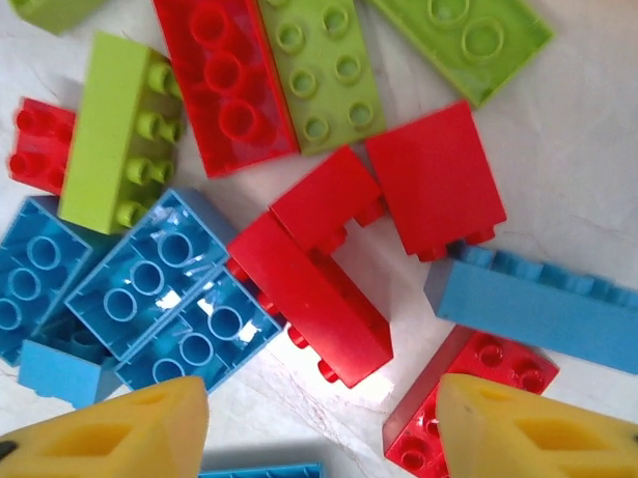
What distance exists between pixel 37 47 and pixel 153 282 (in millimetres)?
108

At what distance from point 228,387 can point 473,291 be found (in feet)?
0.364

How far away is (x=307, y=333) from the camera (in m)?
0.135

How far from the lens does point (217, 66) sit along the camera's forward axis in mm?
136

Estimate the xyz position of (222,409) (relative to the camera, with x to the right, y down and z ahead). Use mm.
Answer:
(-43, 75, 178)

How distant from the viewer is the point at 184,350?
15.1cm

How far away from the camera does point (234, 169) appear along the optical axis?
0.456 ft

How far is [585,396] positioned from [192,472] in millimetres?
151

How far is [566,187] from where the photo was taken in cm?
14.8

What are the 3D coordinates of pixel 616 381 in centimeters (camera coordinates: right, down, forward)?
(11.4, 5.5, 15.6)

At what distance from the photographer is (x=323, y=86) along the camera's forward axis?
142 millimetres

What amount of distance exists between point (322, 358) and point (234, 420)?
0.065 meters

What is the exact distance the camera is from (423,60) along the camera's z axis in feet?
0.481

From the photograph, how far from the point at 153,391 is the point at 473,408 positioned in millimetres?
62

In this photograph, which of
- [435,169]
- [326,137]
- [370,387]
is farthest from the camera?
[370,387]

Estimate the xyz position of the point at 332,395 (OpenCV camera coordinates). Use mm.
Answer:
(6, 66, 171)

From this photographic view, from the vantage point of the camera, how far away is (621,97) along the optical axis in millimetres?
141

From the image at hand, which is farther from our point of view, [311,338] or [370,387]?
[370,387]

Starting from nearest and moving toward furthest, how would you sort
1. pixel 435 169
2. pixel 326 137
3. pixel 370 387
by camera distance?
pixel 435 169
pixel 326 137
pixel 370 387

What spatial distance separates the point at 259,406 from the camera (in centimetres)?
17.5

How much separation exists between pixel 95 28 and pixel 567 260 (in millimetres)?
203

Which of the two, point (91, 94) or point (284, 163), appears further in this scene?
point (284, 163)
